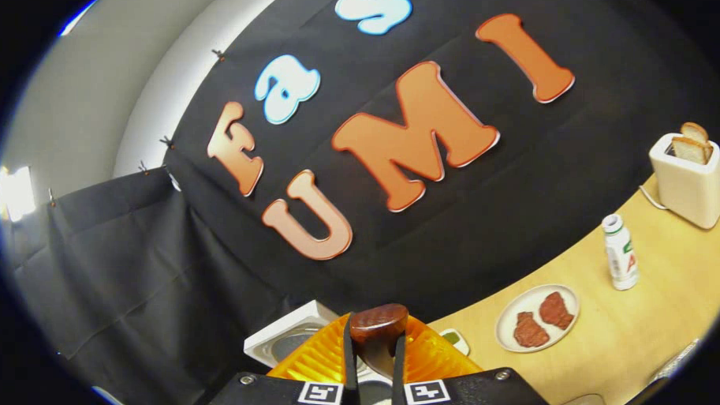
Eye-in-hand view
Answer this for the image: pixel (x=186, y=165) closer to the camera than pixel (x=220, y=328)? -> No.
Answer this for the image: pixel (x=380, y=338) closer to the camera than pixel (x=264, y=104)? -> Yes.
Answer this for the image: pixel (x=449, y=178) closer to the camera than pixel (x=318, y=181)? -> Yes.
